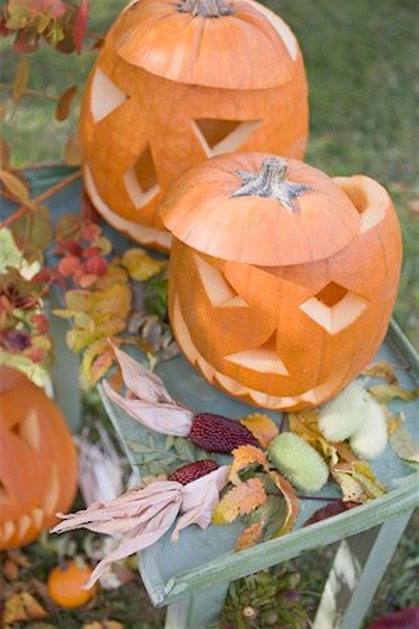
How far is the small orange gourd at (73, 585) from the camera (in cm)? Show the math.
Edge pixels: (70, 560), (70, 609)
True span ≈ 10.0 cm
Span in the image = 609 - 560 = 49 px
Focal length ≈ 840 px
Depth = focal length * true span / span in the image = 840 * 10.0 / 49 = 171.4 cm
